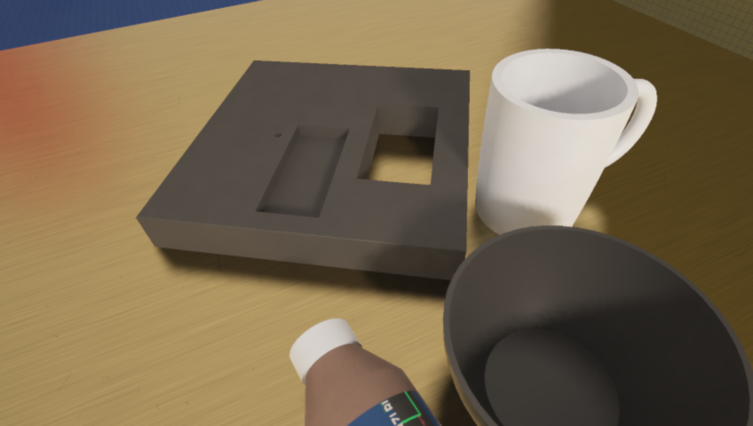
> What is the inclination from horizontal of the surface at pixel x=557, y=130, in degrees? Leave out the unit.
90
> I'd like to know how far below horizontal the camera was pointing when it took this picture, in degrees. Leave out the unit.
46
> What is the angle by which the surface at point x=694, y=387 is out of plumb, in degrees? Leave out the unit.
20
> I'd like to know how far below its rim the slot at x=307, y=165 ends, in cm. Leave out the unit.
0.9
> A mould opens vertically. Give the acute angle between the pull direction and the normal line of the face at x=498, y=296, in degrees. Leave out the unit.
63
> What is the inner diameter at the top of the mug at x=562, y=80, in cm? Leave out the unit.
6.1
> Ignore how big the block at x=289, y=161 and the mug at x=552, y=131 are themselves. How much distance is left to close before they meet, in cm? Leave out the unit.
0.6
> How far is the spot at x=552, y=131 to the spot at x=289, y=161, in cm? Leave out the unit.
17.3
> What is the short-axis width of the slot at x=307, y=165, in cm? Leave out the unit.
3.9
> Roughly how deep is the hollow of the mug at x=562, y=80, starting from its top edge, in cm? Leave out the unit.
8.9
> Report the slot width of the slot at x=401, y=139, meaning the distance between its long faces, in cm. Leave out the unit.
4.6
